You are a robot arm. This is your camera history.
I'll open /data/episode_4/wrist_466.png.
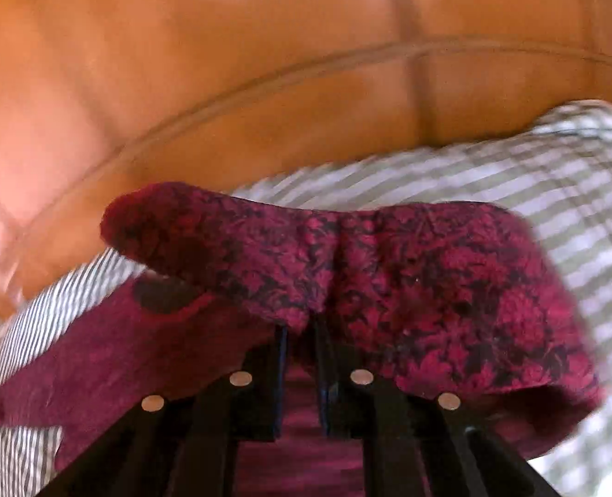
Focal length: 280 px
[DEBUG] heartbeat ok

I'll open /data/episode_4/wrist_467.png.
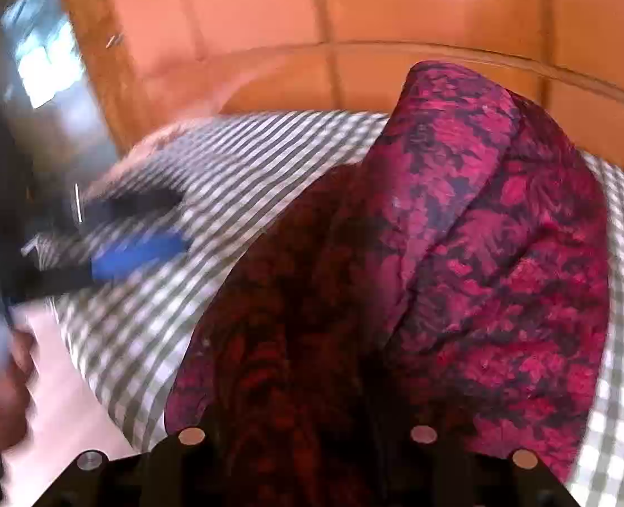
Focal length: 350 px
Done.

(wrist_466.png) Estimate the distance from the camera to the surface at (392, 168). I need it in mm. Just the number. 284
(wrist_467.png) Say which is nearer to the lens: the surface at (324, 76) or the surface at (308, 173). surface at (308, 173)
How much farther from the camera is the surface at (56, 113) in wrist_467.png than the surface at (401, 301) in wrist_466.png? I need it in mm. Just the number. 2227
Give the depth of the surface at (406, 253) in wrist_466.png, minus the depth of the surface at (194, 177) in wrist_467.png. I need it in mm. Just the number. -391
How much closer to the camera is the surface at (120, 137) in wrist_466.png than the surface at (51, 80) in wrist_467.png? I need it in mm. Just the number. 1865
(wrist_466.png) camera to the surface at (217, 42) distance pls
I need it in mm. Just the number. 248
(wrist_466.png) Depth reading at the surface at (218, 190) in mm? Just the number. 392
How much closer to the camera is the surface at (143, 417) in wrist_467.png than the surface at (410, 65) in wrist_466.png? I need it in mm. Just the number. 64
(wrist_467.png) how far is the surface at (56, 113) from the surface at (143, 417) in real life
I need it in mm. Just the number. 3390
